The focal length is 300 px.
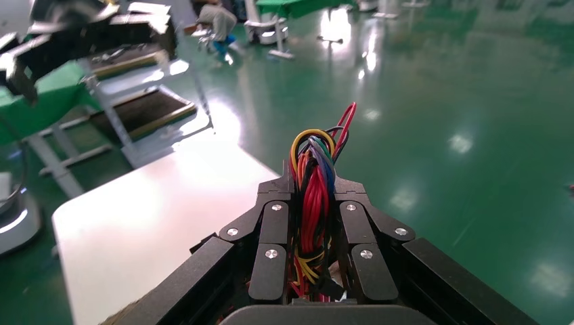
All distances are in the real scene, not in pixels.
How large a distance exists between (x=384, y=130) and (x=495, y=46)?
7.331ft

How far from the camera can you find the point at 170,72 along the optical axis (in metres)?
1.544

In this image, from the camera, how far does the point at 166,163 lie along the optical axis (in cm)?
99.9

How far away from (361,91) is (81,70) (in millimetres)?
2129

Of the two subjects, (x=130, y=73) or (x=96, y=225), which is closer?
(x=96, y=225)

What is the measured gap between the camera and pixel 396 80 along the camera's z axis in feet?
9.167

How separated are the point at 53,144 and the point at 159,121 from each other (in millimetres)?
1494

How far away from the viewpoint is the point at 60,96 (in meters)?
1.151

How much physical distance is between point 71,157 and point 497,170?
282.8 cm

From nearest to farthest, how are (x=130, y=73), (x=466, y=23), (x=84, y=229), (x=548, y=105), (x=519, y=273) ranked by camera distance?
(x=84, y=229), (x=519, y=273), (x=130, y=73), (x=548, y=105), (x=466, y=23)

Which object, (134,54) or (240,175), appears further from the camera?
(134,54)

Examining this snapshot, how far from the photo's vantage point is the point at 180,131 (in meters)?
1.696

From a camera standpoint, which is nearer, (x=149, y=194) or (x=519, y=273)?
(x=149, y=194)

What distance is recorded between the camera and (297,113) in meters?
2.507

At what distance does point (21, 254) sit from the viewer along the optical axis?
1566 millimetres

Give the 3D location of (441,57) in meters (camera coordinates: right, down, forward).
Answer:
(1.635, -1.160, 3.151)

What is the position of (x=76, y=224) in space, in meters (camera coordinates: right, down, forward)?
(-0.592, 0.163, 0.814)

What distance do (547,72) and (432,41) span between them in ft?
4.230

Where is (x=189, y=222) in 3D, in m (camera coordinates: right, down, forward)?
(-0.264, 0.149, 0.776)

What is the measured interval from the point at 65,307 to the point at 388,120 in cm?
222.8

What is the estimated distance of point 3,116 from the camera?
106.3cm

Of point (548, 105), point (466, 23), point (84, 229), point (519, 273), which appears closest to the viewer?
point (84, 229)

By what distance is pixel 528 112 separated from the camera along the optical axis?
7.107ft
